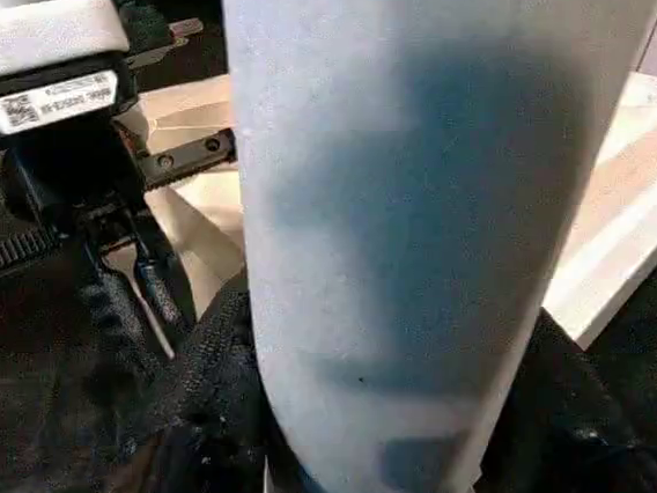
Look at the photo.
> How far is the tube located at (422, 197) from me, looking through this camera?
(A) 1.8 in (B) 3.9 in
(A)
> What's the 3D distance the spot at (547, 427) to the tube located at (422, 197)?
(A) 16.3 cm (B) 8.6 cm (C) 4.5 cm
(C)
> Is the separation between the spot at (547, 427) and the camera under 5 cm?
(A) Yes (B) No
(B)
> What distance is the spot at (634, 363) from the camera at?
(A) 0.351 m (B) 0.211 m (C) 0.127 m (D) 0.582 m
(B)
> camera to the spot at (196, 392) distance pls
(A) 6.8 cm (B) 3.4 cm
(A)
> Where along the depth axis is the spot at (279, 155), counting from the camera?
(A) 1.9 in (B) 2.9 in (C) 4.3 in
(A)
